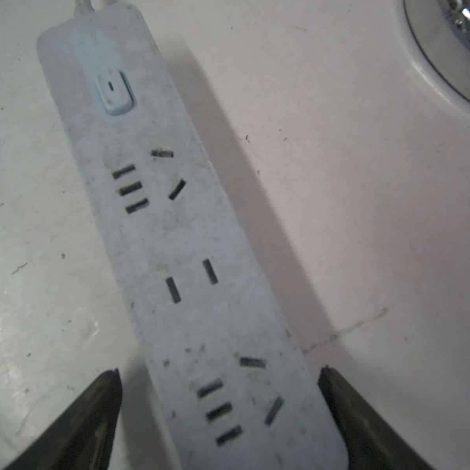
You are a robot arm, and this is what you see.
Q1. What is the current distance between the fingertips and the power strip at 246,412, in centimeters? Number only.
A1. 2.5

